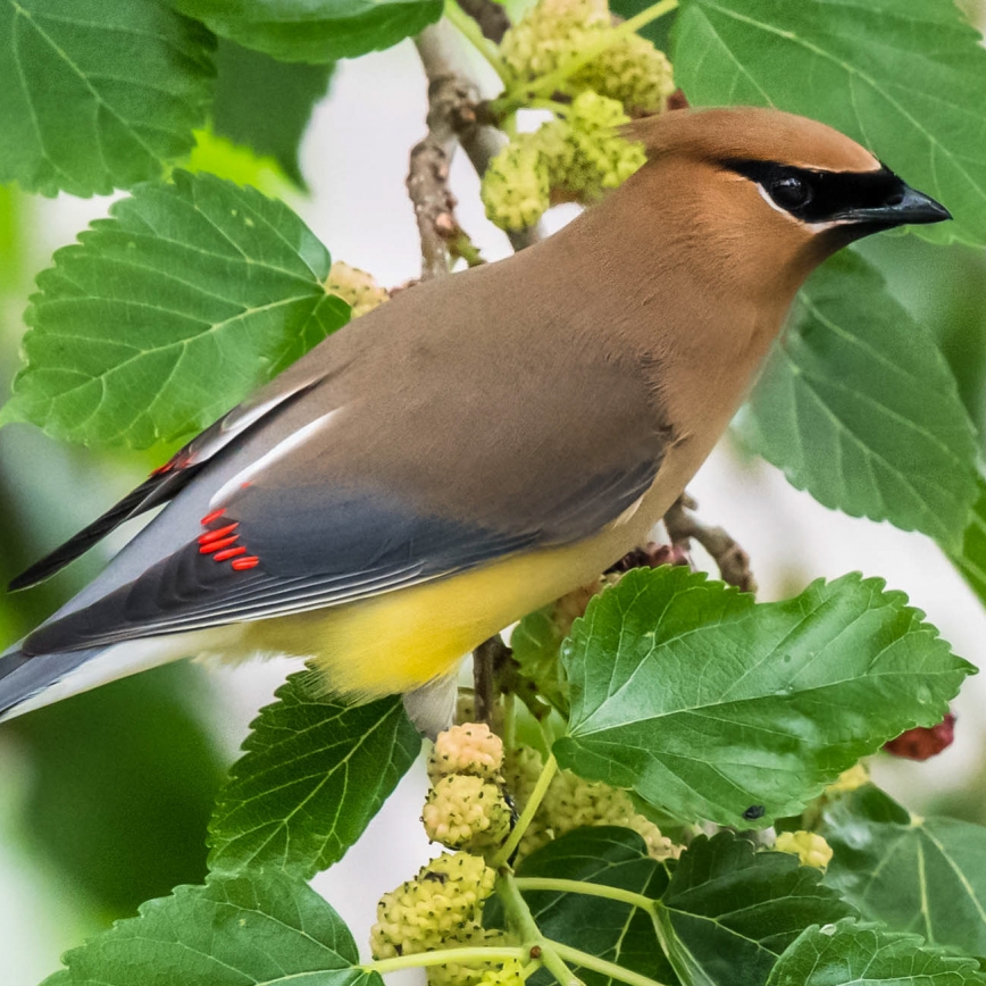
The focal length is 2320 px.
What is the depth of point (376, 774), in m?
0.28
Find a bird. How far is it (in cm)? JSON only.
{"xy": [457, 441], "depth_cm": 29.4}
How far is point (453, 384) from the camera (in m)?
0.29
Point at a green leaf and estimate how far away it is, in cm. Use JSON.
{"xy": [745, 691], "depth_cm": 25.8}
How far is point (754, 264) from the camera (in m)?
0.31
